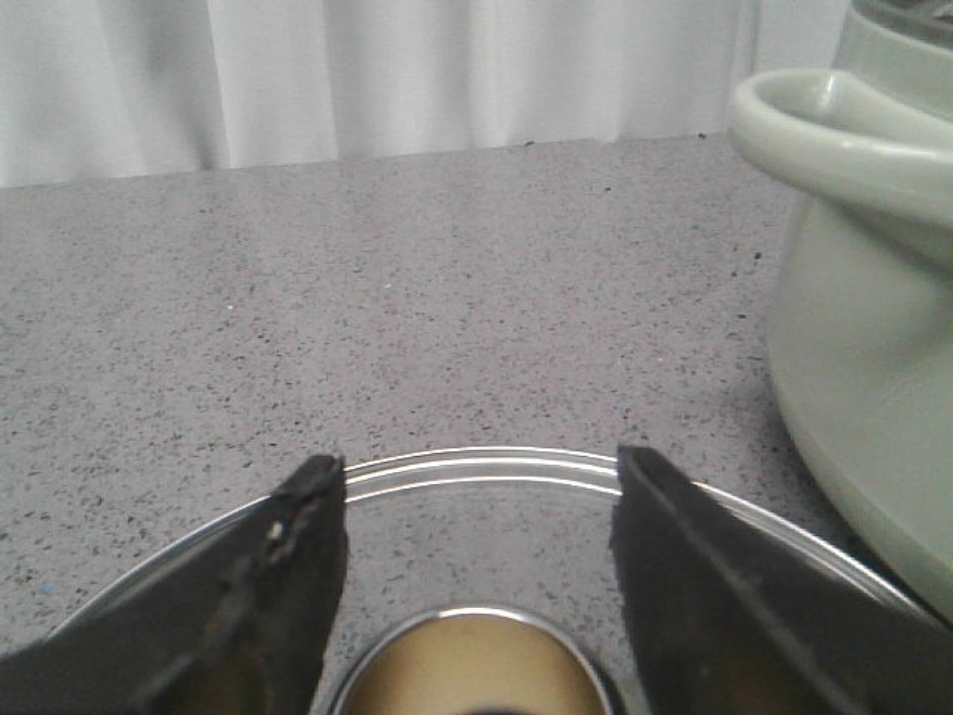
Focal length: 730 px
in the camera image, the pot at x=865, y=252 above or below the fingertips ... above
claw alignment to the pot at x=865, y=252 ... 87 mm to the right / 30 mm up
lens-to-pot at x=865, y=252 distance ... 164 mm
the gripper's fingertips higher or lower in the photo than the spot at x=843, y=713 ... higher
